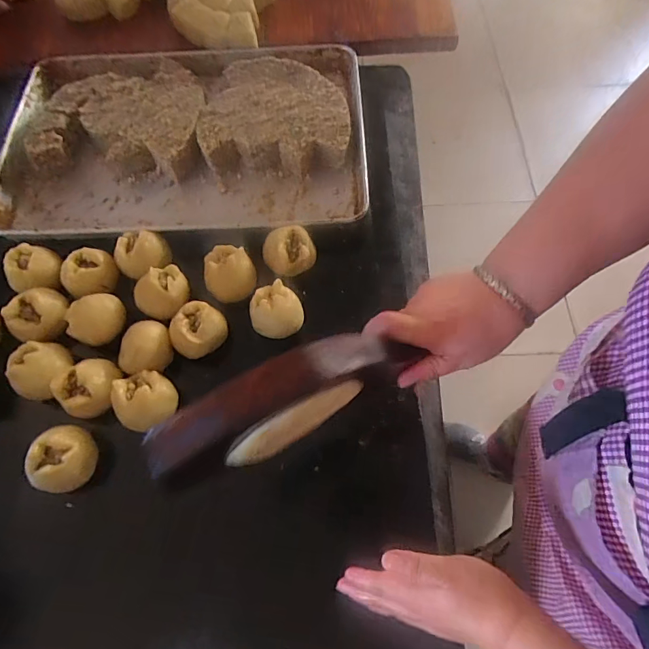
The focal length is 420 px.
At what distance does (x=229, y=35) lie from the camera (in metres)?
0.786

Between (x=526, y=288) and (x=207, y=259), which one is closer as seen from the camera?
(x=526, y=288)

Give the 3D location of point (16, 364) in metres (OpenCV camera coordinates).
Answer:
(-0.396, 0.052, 0.540)

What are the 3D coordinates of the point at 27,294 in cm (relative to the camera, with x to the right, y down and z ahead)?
(-41.9, -4.3, 59.4)

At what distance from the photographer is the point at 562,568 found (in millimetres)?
483

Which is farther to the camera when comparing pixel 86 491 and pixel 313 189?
pixel 313 189

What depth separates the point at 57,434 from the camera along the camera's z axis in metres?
0.509

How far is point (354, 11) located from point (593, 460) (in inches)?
36.28

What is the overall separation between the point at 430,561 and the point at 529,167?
6.843 feet

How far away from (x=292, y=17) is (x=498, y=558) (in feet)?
3.384

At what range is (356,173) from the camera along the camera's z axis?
71.0cm

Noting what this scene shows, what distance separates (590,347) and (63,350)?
69.4cm

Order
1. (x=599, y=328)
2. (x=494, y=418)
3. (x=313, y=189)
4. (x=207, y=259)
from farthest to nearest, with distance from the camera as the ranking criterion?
1. (x=494, y=418)
2. (x=313, y=189)
3. (x=207, y=259)
4. (x=599, y=328)

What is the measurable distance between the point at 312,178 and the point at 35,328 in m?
0.476

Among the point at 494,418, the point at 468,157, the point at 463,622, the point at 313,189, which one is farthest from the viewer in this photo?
the point at 468,157

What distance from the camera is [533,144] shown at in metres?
1.980

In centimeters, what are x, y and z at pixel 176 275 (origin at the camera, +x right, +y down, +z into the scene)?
(-21.0, -6.9, 59.9)

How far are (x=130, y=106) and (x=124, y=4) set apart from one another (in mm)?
321

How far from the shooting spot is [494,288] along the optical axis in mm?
345

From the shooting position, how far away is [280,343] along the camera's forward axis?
1.947 ft

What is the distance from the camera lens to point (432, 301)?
0.359m

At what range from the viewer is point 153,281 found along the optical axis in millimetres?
583

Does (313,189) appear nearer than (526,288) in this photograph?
No
